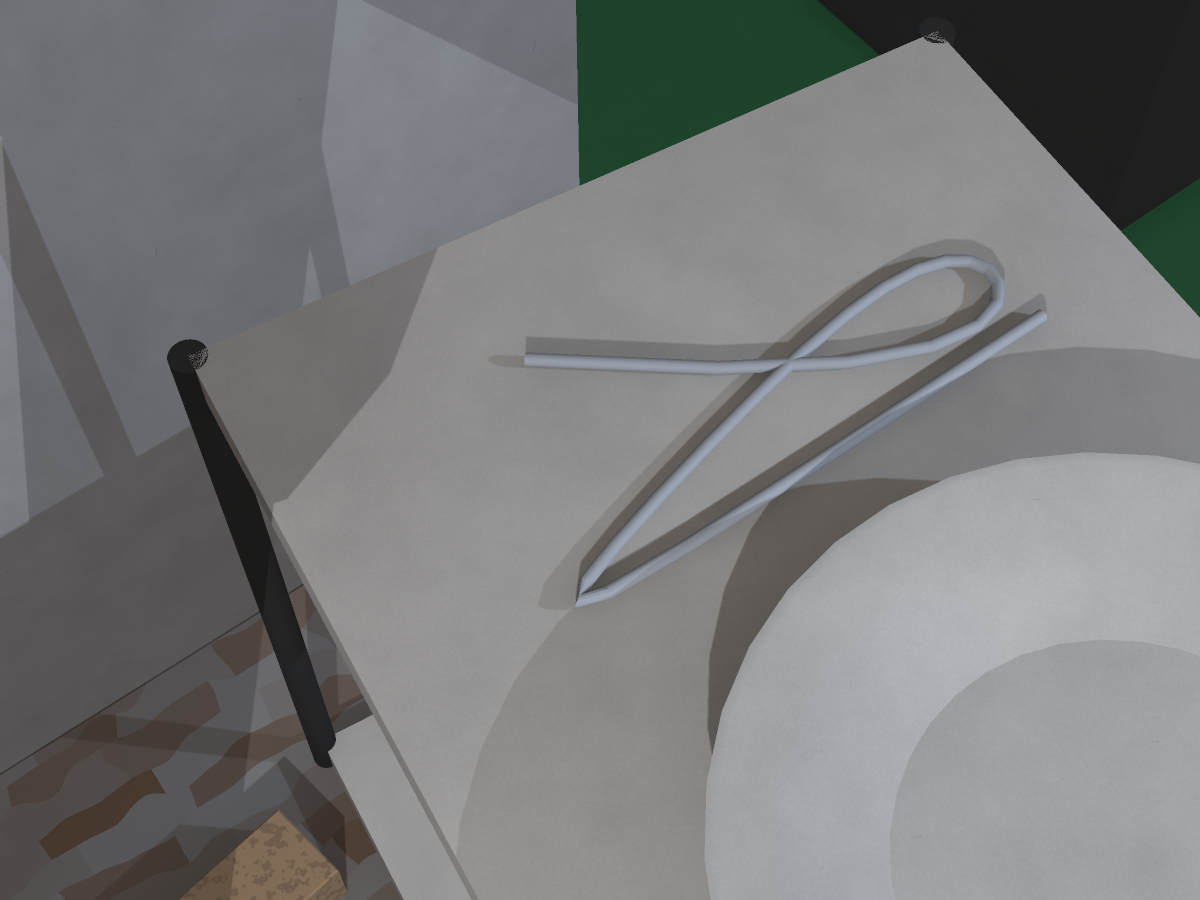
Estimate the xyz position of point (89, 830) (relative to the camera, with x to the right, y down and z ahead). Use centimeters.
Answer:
(-22.2, 16.6, 77.2)

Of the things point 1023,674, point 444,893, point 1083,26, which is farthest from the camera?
point 1083,26

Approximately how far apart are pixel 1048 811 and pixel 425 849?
0.364 meters

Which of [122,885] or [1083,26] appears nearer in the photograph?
[122,885]

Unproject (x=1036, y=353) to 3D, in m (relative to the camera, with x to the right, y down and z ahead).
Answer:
(0.129, -0.029, 0.526)

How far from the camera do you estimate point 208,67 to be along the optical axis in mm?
931

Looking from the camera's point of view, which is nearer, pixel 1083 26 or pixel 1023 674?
pixel 1023 674

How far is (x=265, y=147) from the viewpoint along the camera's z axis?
1003mm

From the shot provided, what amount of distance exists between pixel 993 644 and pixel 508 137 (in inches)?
28.93

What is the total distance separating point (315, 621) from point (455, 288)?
32.6 centimetres

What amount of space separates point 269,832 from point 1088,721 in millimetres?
395

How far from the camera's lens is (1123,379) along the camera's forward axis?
1.708 feet

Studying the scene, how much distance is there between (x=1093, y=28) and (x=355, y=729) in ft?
4.618

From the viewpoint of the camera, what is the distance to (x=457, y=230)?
117.8 centimetres

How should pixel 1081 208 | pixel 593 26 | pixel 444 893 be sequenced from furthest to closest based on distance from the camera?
pixel 593 26 > pixel 444 893 > pixel 1081 208

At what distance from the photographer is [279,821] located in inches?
29.21

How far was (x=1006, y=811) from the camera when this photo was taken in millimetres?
447

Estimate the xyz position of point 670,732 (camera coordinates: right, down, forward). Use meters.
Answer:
(0.018, 0.074, 0.463)

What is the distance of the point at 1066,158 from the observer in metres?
2.051

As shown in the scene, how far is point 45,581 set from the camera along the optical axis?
3.831 ft

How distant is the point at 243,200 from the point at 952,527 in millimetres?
647

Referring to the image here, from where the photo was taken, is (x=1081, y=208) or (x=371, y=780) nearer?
(x=1081, y=208)

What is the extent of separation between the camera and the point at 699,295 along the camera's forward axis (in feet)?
1.762
